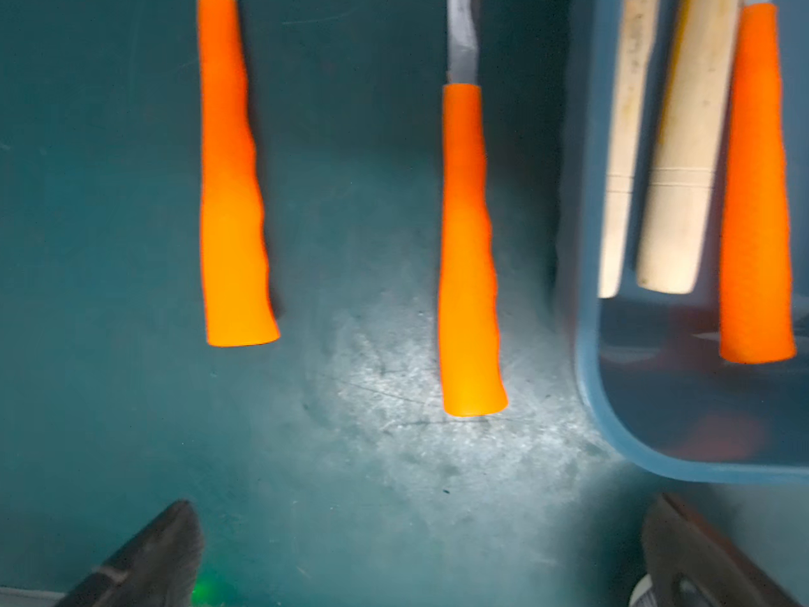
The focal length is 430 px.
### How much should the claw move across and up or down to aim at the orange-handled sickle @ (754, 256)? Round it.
0.15 m to the right / 0.02 m up

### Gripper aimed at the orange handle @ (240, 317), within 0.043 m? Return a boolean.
false

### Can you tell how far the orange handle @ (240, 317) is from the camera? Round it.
0.20 m

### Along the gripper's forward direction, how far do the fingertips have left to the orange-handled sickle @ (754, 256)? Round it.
0.11 m

